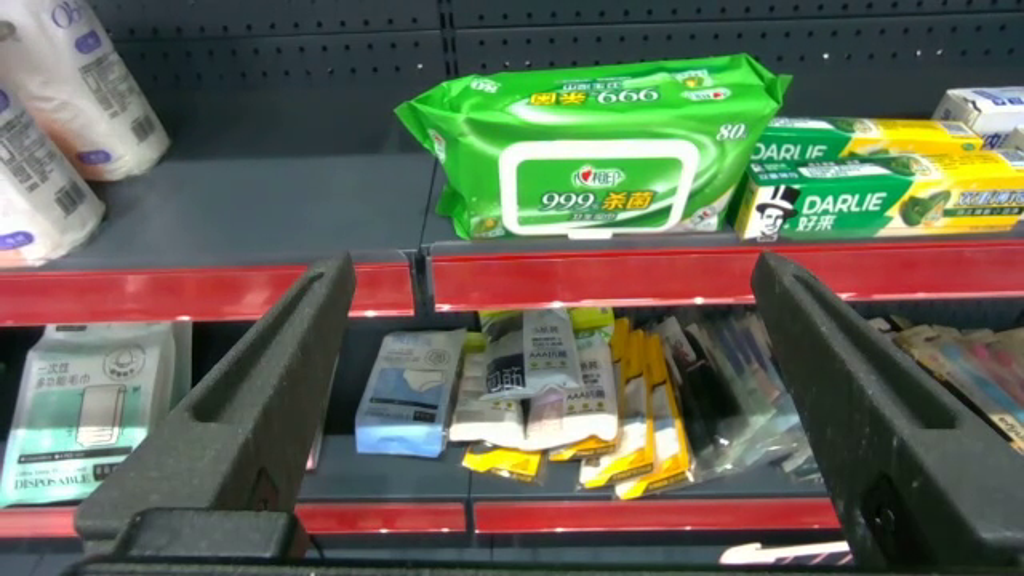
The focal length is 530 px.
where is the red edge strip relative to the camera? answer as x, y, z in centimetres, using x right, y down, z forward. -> (36.0, 32.8, 75.9)
